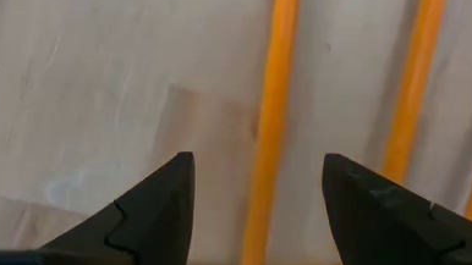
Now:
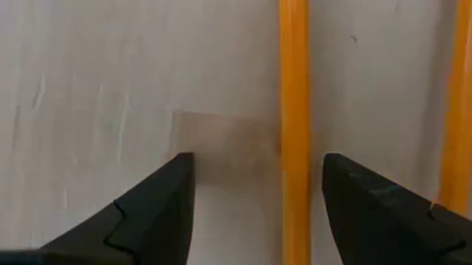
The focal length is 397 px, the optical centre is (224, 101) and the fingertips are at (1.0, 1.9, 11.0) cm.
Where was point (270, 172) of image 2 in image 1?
[244, 151]
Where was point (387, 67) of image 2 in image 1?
[351, 74]
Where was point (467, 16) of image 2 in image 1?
[419, 42]
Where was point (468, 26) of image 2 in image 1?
[419, 50]
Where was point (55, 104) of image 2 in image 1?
[65, 64]
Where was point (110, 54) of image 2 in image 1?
[122, 26]
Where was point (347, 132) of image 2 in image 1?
[313, 123]
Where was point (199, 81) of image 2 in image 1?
[196, 63]
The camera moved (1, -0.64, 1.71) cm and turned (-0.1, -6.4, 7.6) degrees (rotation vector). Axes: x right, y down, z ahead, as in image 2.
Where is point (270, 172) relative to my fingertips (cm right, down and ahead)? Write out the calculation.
Same point in image 1: (244, 151)
Lens distortion: small
With the camera's turn undone = (244, 151) rotated by (0.1, 6.4, -7.6) degrees = (295, 145)
Shift in y = 145 - 172 = -27 px
Pixels from centre = 145 - 101 = 44 px
Depth = (focal length * move down - pixels from centre * move ahead) / shift = (397 * (-0.64) - 44 * 1.71) / (-27) = (-254.08 - 75.24) / (-27) = -329.32 / (-27) = 12.2 cm
Right of the camera = (x - centre x) * depth / focal length = (270 - 224) * 12.2 / 397 = 1.4 cm
Down from the camera = (y - centre y) * depth / focal length = (172 - 101) * 12.2 / 397 = 2.2 cm
From the fingertips = (right, down, depth) - fingertips = (1.4, 2.2, 12.2) - (1.0, 1.9, 11.0) = (0.4, 0.3, 1.2) cm
Between the fingers? maybe
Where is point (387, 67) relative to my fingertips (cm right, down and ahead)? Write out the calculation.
Same point in image 1: (351, 74)
Lens distortion: small
With the camera's turn undone = (351, 74) rotated by (0.1, 6.4, -7.6) degrees = (397, 52)
Shift in y = 52 - 67 = -15 px
Pixels from centre = 52 - 101 = -49 px
Depth = (focal length * move down - pixels from centre * move ahead) / shift = (397 * (-0.64) - (-49) * 1.71) / (-15) = (-254.08 - (-83.79)) / (-15) = -170.29 / (-15) = 11.4 cm
Right of the camera = (x - centre x) * depth / focal length = (387 - 224) * 11.4 / 397 = 4.7 cm
Down from the camera = (y - centre y) * depth / focal length = (67 - 101) * 11.4 / 397 = -1.0 cm
From the fingertips = (right, down, depth) - fingertips = (4.7, -1.0, 11.4) - (1.0, 1.9, 11.0) = (3.7, -2.9, 0.4) cm
Between the fingers? no
